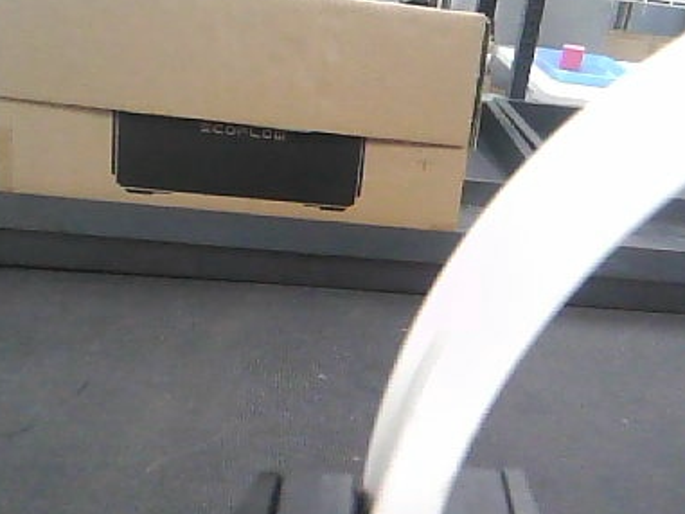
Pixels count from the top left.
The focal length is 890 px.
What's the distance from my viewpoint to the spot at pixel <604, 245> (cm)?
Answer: About 8.6 cm.
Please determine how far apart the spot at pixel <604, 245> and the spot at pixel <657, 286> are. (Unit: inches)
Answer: Close to 35.9 in.
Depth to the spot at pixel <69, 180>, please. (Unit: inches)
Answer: The spot at pixel <69, 180> sits about 33.8 in away.
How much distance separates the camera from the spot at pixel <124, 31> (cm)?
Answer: Somewhere near 81.4 cm.
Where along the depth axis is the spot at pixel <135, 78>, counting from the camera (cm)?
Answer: 82.8 cm or so.
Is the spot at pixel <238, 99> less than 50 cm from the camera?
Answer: No
